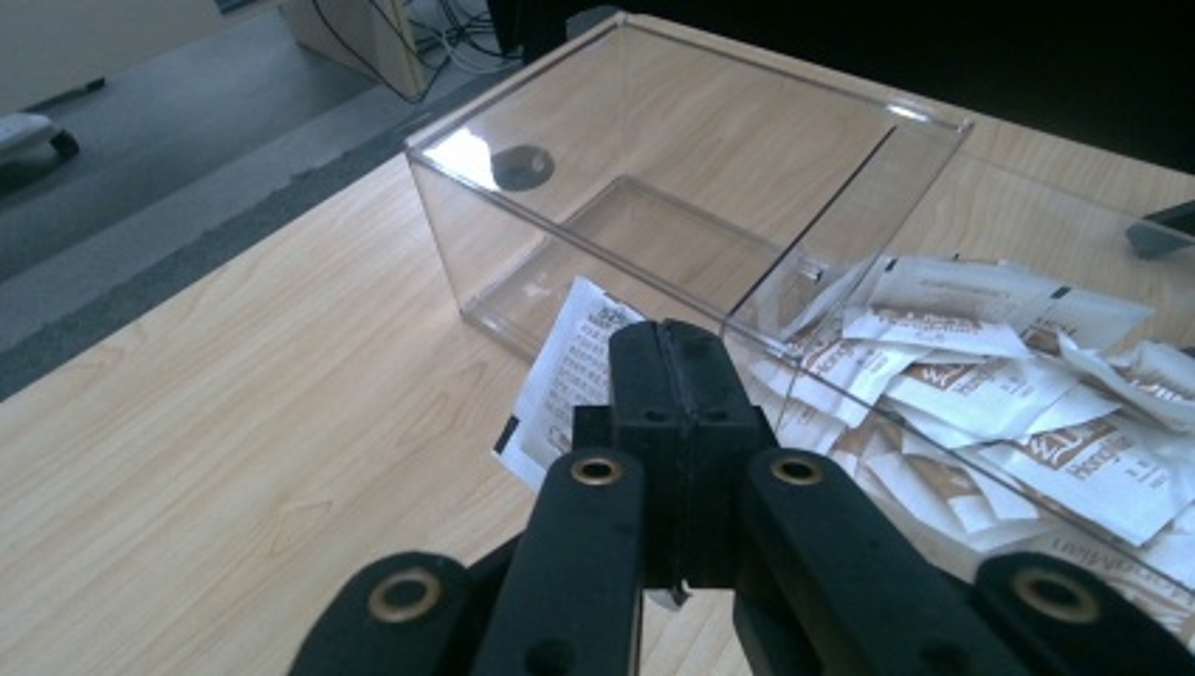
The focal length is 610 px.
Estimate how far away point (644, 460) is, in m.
0.081
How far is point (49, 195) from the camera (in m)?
1.421
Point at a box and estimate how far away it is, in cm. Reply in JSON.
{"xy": [649, 161], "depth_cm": 39.3}
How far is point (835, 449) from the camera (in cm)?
22.7
